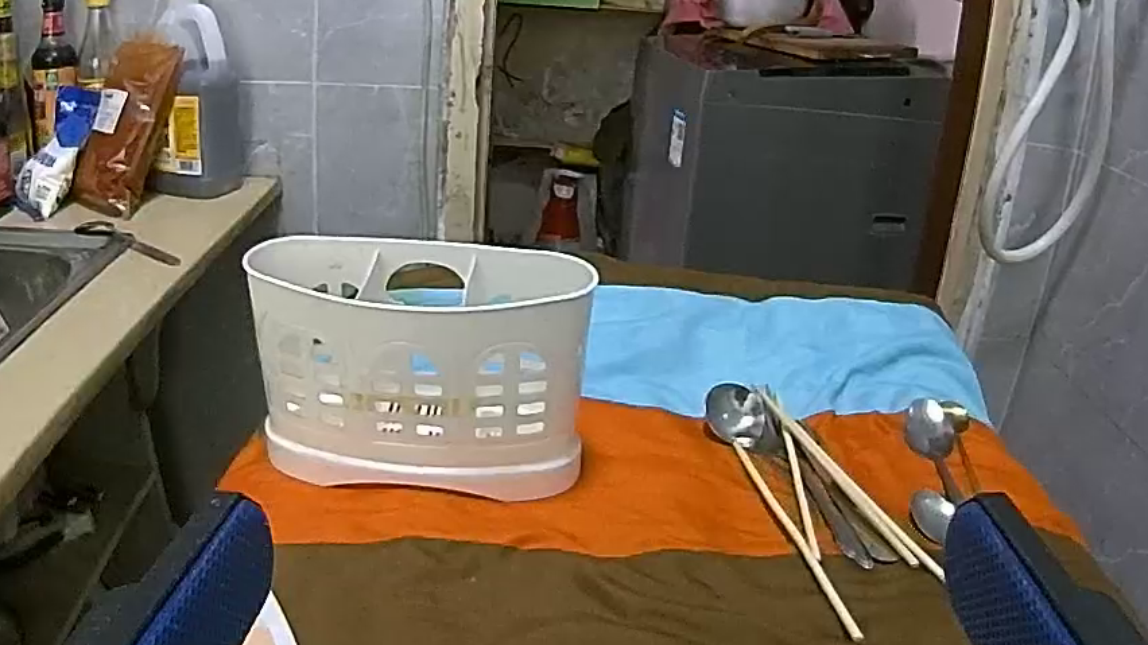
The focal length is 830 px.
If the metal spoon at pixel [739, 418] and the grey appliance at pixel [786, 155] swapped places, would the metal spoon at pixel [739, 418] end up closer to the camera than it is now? no
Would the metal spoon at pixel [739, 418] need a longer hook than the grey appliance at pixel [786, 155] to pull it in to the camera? no
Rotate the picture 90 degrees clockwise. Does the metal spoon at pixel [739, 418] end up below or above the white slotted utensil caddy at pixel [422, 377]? below
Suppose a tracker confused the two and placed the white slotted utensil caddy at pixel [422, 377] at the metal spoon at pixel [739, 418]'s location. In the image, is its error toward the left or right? right
